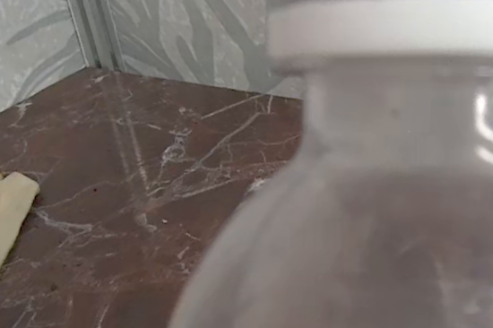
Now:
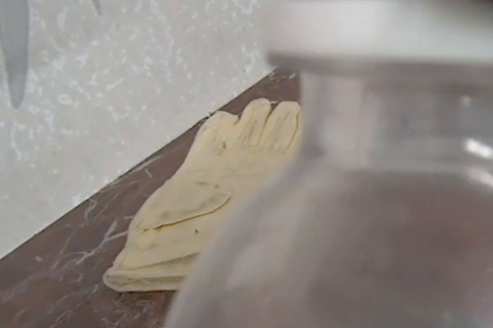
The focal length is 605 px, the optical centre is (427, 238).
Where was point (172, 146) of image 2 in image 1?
out of view
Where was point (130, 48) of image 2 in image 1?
out of view
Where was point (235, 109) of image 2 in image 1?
out of view
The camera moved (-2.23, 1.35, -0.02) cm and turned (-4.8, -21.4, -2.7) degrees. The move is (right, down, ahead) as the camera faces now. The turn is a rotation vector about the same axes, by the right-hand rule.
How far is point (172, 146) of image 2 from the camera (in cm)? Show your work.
Match in image 1: out of view, so can't triangulate
Estimated depth ≈ 62.9 cm
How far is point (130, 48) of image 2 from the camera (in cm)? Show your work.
Match in image 1: out of view, so can't triangulate
Estimated depth ≈ 61.9 cm
